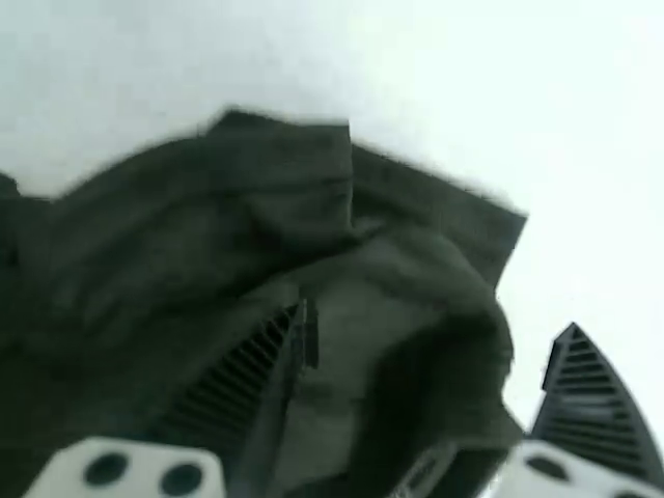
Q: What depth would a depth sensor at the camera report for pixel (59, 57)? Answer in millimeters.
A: approx. 161 mm
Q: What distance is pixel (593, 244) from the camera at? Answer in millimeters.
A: approx. 178 mm
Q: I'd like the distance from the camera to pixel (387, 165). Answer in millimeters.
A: approx. 169 mm
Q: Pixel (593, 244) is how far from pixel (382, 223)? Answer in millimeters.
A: approx. 82 mm
